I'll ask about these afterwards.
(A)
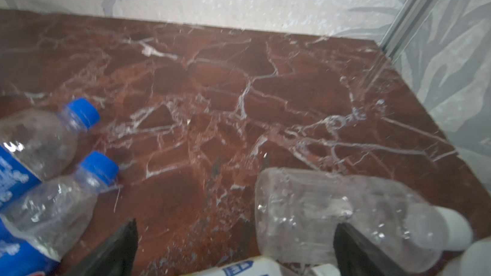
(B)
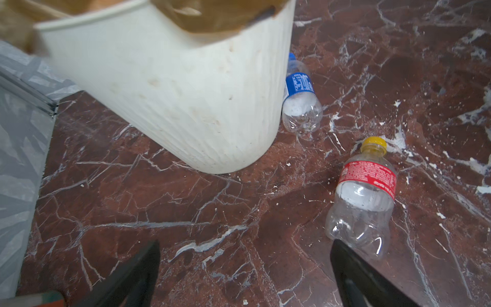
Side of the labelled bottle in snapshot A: left.
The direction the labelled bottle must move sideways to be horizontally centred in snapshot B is left.
